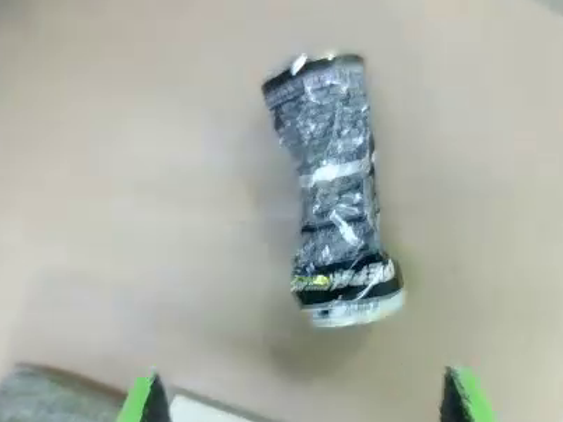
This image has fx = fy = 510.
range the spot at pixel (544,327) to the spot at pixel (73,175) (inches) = 12
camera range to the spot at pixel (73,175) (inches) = 11
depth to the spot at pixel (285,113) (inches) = 10
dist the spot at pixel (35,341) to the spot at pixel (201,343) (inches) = 4
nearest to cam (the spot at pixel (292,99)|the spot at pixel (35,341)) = spot at pixel (292,99)
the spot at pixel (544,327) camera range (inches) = 11
